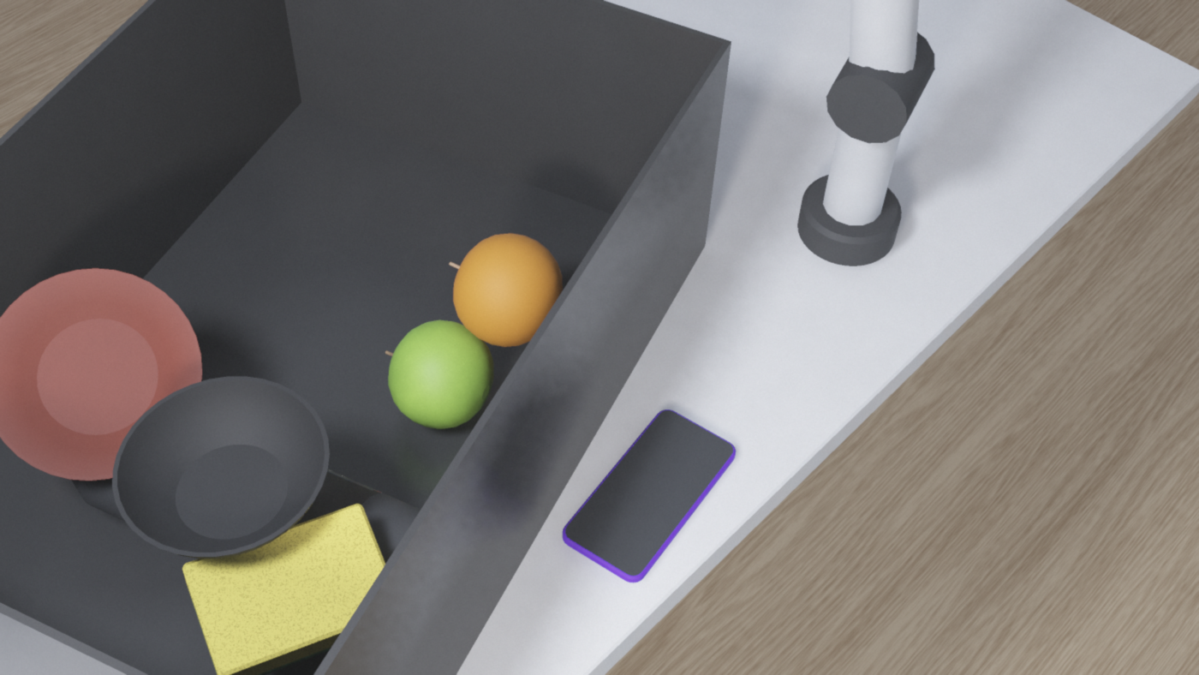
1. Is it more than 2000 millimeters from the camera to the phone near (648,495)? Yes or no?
No.
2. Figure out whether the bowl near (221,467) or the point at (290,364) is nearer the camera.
The bowl near (221,467).
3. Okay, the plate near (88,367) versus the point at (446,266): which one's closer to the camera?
The plate near (88,367).
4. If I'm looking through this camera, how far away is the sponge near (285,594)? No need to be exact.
887 millimeters.
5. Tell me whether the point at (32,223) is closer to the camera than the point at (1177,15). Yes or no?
Yes.
